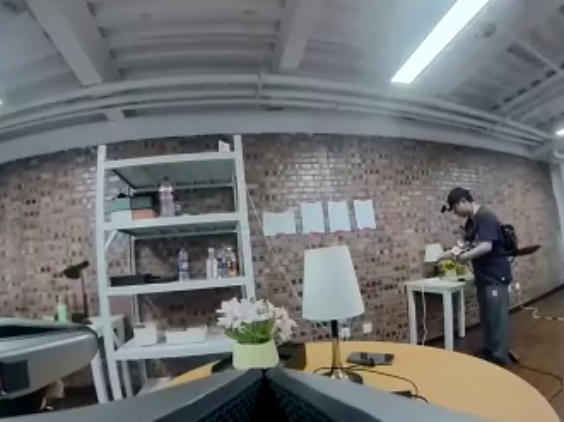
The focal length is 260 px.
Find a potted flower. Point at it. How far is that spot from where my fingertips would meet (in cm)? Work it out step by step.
Where the fingertips would meet: at (250, 364), depth ~ 10.7 cm
Potted flower: at (252, 323), depth ~ 67.0 cm
Ahead = object depth - fingertip depth = 67.0 - 10.7 = 56.3 cm
Right of the fingertips ~ -3.1 cm
Down from the fingertips ~ 16.1 cm
Distance = sqrt(ahead**2 + right**2 + down**2) = sqrt(56.3**2 + (-3.1)**2 + 16.1**2) = 58.6 cm
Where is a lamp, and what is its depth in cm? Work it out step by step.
Location: (332, 291)
Edge pixels: (303, 313), (361, 313)
Size in pixels = 361 - 303 = 58 px
Real size ~ 13.9 cm
Depth = focal length * real size / size in pixels = 260 * 13.9 / 58 = 62.3 cm
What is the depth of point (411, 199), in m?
2.549
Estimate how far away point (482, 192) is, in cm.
276.0
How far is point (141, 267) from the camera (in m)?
2.084
